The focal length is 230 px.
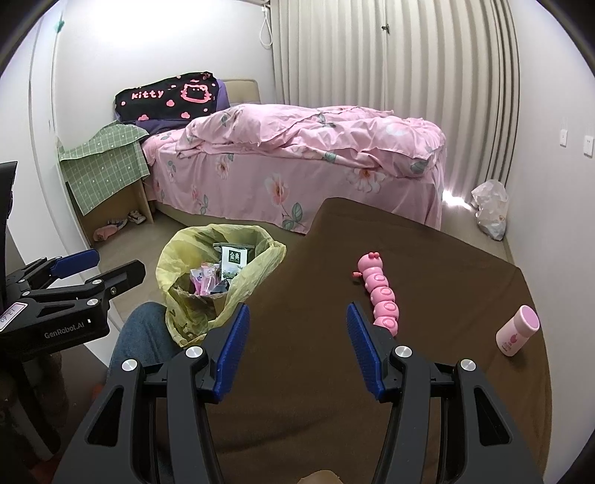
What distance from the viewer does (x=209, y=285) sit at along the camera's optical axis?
40.2 centimetres

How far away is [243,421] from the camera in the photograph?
169 millimetres

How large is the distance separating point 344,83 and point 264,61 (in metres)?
1.084

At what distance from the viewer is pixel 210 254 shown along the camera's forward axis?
452mm

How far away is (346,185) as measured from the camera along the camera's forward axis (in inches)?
24.09

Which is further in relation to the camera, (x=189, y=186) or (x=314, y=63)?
(x=314, y=63)

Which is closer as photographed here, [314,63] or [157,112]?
[157,112]

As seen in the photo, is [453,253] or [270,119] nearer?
[453,253]

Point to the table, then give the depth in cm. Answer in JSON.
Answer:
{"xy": [428, 242], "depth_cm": 42.7}

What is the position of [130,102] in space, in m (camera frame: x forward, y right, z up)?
(1.152, -1.320, 1.155)

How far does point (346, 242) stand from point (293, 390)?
10.74 inches

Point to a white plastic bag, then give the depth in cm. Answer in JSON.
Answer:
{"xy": [491, 209], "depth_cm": 127.6}

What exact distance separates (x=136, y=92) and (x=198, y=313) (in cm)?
197.7

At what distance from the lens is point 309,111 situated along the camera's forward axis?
2.624 ft

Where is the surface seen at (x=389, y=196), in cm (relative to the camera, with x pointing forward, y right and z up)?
(55.1, 23.6, 14.0)

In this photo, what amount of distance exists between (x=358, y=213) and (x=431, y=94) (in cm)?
201.0

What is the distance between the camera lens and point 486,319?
0.270 meters

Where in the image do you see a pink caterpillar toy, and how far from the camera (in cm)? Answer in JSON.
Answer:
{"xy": [379, 294], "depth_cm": 28.1}

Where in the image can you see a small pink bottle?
(517, 331)

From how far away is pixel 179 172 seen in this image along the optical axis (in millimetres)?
1114

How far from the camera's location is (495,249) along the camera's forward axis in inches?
48.16
